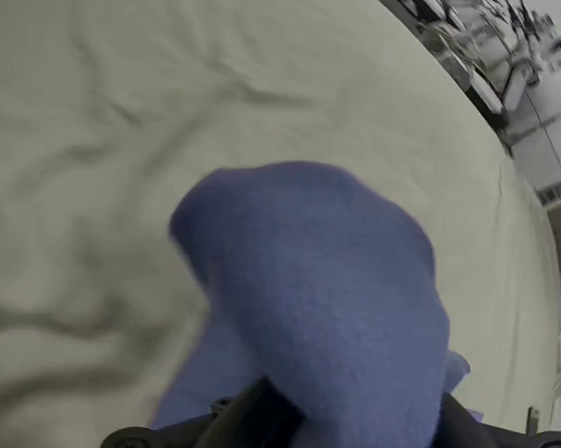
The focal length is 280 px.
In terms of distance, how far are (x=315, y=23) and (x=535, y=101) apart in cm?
393.6

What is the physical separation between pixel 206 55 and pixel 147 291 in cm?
23.1

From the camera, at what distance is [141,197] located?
0.190 m

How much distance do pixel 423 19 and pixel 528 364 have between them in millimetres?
3722

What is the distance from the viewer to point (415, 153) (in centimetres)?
38.8

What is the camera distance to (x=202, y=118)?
0.233 metres

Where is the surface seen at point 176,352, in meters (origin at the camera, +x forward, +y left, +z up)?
(0.166, 0.070, -0.081)

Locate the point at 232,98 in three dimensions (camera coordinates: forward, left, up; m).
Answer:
(0.255, 0.051, 0.119)

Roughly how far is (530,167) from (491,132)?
91.48 inches

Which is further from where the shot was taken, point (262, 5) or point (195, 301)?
point (262, 5)

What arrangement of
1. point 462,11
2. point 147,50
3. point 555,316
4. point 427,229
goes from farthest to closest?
point 462,11 → point 555,316 → point 427,229 → point 147,50

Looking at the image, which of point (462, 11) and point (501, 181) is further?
point (462, 11)

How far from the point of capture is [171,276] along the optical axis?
0.604 ft

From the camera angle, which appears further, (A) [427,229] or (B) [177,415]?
(A) [427,229]

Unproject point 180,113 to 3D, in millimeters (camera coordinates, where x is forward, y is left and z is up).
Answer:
(224, 88, 91)

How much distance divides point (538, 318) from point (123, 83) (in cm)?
86.5

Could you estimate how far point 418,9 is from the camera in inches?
96.94

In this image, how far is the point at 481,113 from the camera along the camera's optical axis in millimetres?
1844

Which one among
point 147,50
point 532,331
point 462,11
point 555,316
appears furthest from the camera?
point 462,11

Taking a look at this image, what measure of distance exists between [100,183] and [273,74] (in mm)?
217

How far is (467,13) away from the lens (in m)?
3.014

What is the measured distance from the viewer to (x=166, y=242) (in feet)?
0.620

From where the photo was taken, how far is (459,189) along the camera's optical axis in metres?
0.427
